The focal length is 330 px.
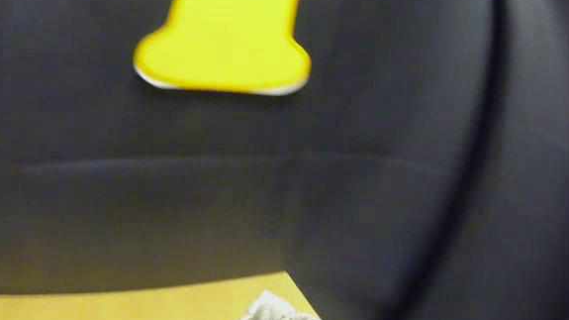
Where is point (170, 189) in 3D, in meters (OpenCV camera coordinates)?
(-0.120, 0.033, 0.317)

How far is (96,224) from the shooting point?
0.300 meters

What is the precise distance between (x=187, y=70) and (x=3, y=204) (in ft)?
0.843

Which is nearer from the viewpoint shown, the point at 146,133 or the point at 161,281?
the point at 146,133

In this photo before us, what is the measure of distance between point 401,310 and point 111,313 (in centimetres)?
45.9

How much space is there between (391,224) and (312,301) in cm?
18.9

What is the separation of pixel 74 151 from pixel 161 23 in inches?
6.12

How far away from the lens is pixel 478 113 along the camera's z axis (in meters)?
0.436

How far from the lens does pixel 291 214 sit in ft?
1.304

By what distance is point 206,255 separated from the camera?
37.9 cm

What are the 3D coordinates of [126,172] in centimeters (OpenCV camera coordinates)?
(-15.8, 1.0, 28.8)

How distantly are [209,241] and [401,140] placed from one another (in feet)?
0.949

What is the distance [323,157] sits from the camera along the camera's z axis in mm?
370

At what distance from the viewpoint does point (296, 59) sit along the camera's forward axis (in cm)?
29.8

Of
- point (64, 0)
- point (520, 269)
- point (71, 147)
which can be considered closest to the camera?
point (64, 0)

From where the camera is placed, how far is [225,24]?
25.7cm

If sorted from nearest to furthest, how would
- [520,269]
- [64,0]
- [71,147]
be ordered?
[64,0] < [71,147] < [520,269]

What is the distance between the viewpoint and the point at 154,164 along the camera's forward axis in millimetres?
296

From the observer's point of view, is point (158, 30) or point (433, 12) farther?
point (433, 12)

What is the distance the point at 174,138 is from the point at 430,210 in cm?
40.9

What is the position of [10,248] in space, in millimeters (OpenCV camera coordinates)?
(-334, 105, 262)

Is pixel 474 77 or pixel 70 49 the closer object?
pixel 70 49

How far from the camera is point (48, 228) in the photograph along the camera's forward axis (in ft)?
0.908
